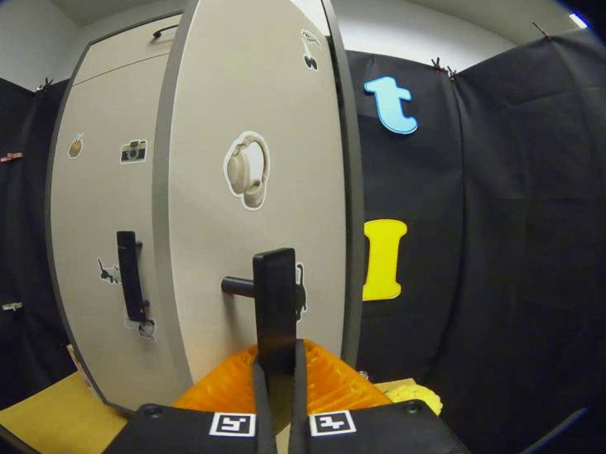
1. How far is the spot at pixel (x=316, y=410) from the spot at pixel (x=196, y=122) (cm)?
Best guess: 14.6 centimeters.
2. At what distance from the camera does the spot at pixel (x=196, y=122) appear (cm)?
Its depth is about 10.9 centimeters.
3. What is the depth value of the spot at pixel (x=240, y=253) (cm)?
It's about 13.1 centimeters away.
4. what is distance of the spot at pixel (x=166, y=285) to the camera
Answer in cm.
Close to 10.0 centimeters.
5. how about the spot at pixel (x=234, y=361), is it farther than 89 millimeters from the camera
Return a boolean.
true
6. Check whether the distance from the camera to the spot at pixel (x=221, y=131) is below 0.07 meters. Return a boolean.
false
